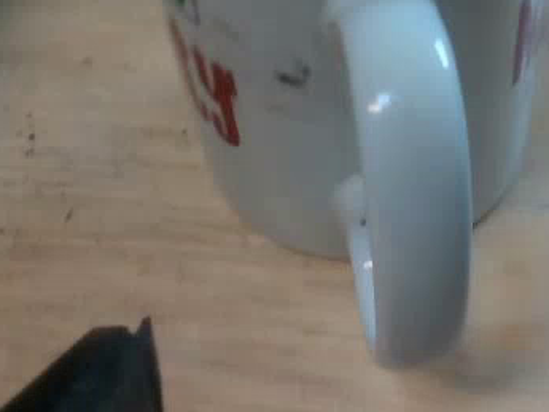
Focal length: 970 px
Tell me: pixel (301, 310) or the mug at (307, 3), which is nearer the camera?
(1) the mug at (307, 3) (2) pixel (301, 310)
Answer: (1) the mug at (307, 3)
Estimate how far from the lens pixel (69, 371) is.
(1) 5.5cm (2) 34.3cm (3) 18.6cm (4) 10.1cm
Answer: (4) 10.1cm
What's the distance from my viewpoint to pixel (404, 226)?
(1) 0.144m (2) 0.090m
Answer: (1) 0.144m
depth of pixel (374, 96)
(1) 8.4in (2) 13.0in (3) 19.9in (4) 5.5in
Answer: (4) 5.5in
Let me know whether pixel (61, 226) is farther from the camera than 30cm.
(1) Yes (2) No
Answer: (2) No
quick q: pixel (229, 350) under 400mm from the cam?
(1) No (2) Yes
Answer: (2) Yes
